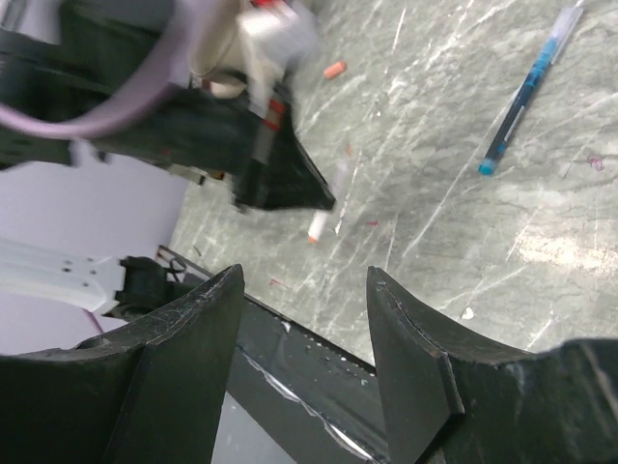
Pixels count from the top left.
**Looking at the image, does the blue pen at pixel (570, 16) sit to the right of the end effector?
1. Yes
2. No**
1. Yes

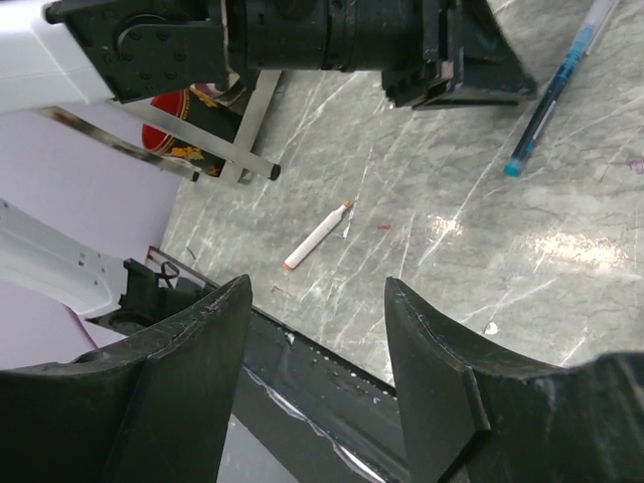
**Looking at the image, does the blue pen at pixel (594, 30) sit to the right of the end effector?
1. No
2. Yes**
2. Yes

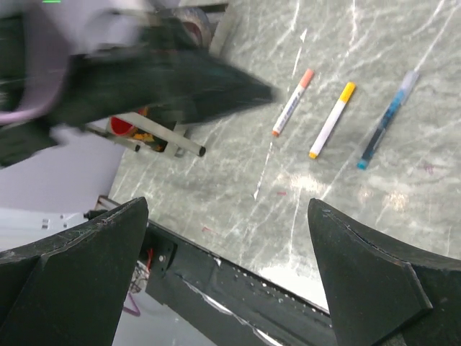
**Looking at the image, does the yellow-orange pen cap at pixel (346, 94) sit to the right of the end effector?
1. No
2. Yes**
2. Yes

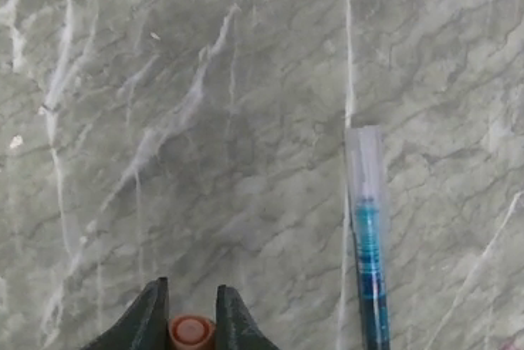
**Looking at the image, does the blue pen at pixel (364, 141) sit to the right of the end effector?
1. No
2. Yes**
2. Yes

